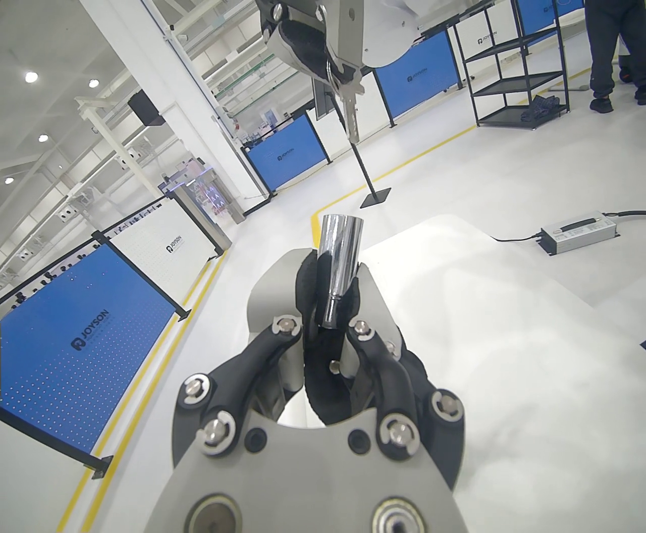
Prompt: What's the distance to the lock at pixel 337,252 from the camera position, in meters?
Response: approximately 0.108 m

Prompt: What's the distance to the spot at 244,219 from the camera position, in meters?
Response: approximately 5.111 m

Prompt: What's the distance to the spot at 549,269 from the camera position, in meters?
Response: approximately 1.012 m

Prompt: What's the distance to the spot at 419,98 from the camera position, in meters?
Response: approximately 4.485 m

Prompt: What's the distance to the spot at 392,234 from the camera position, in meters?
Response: approximately 1.872 m

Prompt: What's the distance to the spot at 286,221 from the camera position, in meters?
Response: approximately 3.495 m

